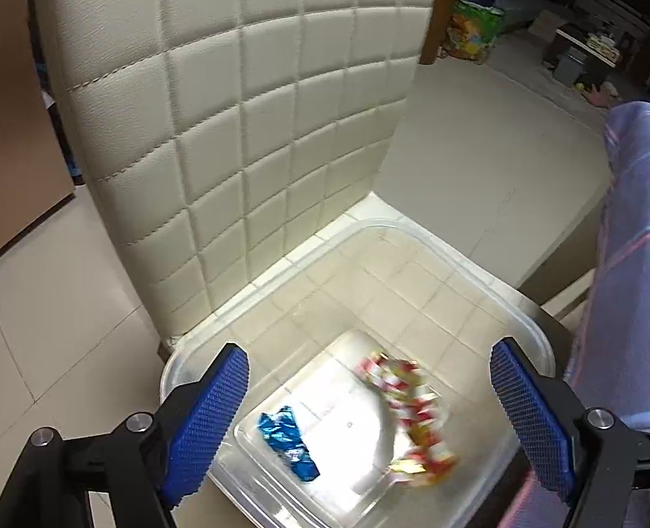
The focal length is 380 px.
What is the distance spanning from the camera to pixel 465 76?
2.007m

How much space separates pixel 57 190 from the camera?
1.011 meters

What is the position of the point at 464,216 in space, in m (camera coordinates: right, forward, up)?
(0.498, 1.274, 0.168)

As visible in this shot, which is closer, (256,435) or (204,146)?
(204,146)

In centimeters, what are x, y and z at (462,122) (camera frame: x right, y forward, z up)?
(66.1, 165.2, 69.1)

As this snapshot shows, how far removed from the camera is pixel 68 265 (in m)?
0.942

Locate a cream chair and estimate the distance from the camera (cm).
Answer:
[247,31], 22.8 cm

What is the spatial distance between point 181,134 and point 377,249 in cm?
20.9

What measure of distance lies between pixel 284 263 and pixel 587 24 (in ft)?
18.029

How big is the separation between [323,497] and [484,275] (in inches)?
15.66

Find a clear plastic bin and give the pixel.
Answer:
[260, 313]

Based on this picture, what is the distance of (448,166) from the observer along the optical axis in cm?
142.4

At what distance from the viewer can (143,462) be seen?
65mm

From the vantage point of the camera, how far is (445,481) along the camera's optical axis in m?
0.314

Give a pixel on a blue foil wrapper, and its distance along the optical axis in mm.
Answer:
(287, 445), 334 mm

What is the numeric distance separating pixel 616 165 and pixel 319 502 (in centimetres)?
55.4

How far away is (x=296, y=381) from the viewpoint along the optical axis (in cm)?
40.4

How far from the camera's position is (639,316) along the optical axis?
0.170m

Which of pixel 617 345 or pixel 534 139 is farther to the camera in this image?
pixel 534 139

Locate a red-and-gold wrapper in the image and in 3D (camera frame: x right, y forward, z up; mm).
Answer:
(416, 411), at (91, 362, -154)

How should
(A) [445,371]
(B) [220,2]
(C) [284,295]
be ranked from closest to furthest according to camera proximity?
(B) [220,2], (C) [284,295], (A) [445,371]
